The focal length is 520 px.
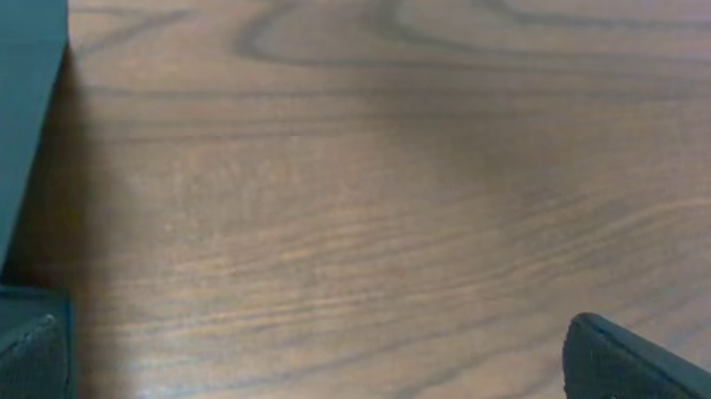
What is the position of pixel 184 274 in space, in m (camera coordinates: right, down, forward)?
(-0.101, 0.044, 0.297)

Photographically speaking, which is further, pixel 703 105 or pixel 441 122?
pixel 703 105

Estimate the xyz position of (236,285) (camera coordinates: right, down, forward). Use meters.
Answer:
(-0.070, 0.050, 0.299)

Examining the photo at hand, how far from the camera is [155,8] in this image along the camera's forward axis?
12.95 inches

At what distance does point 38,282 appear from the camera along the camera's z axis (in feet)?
0.93

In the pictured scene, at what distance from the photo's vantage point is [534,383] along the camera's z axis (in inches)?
12.21

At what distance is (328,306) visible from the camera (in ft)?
1.00

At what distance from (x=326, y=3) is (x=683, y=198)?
0.865ft

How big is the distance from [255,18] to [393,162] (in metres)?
0.13

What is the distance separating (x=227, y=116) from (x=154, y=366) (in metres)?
0.15

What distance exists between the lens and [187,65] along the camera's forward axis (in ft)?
1.06

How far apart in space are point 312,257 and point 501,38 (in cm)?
19.7

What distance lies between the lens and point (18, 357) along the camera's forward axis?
3.03 inches

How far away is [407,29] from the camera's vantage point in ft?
1.14

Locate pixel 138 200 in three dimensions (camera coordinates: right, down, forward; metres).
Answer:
(-0.132, 0.001, 0.302)

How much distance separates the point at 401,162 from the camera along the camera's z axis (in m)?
0.33

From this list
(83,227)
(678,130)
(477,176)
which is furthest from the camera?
(678,130)

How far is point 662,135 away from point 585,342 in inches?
12.39

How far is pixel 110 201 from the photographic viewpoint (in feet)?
0.98

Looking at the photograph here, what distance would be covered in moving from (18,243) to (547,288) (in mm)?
316

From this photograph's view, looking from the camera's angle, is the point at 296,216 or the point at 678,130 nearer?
the point at 296,216

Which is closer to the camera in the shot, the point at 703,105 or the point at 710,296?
the point at 710,296

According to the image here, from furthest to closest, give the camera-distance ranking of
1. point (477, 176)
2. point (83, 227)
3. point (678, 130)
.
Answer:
point (678, 130)
point (477, 176)
point (83, 227)
